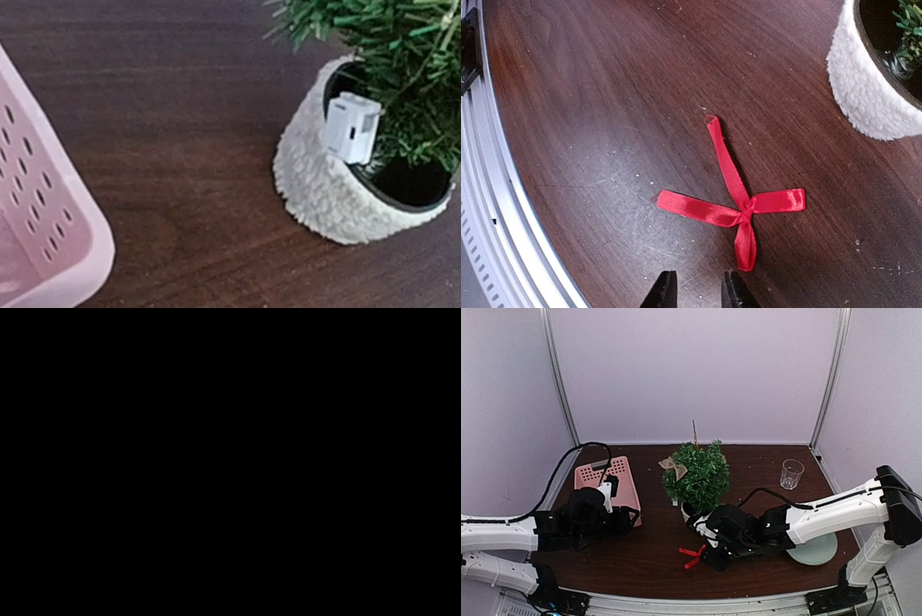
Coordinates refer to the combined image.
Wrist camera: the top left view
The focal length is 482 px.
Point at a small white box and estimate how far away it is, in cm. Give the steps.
Position in the image: (351, 126)
Edges: (342, 161), (357, 95)
Apparent size = sqrt((357 - 342)**2 + (161 - 95)**2) = 68 px
Real size ~ 2.8 cm
Distance = focal length * real size / apparent size = 482 * 2.8 / 68 = 19.8 cm
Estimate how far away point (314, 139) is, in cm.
24.6
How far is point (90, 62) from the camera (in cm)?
28.8
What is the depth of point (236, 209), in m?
0.271
